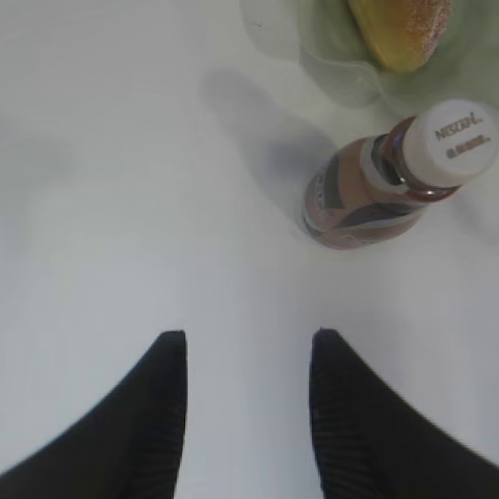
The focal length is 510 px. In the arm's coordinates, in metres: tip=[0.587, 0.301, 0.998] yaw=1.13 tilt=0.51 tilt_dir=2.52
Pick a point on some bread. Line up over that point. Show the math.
Bread: pixel (401, 30)
Going straight down, the gripper lands at: (209, 322)
Error right in the picture ≈ 0.114 m
Error up in the picture ≈ 0.184 m
Picture right, in the arm's axes = (cos(yaw), sin(yaw)) = (cos(1.13), sin(1.13)) = (0.427, 0.904)
Picture up, in the arm's axes = (-sin(yaw), cos(yaw)) = (-0.904, 0.427)
Move = error right · picture right + error up · picture up = 0.114 · (0.427, 0.904) + 0.184 · (-0.904, 0.427) = (-0.118, 0.182) m
Target = tip + move = (0.587, 0.301) + (-0.118, 0.182) = (0.469, 0.483) m
Distance to move = √((-0.118)² + 0.182²) = 0.217 m
Lined up before the move (within 0.02 m)? 0.217 ≥ 0.02, so no
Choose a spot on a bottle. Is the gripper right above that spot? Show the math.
Bottle: pixel (378, 184)
Going straight down, the gripper lands at: (209, 322)
Error right in the picture ≈ 0.071 m
Error up in the picture ≈ 0.069 m
Picture right, in the arm's axes = (cos(yaw), sin(yaw)) = (cos(1.13), sin(1.13)) = (0.427, 0.904)
Picture up, in the arm's axes = (-sin(yaw), cos(yaw)) = (-0.904, 0.427)
Move = error right · picture right + error up · picture up = 0.071 · (0.427, 0.904) + 0.069 · (-0.904, 0.427) = (-0.032, 0.094) m
Target = tip + move = (0.587, 0.301) + (-0.032, 0.094) = (0.555, 0.395) m
Distance to move = √((-0.032)² + 0.094²) = 0.099 m
Lined up (within 0.02 m)? 0.099 ≥ 0.02, so no
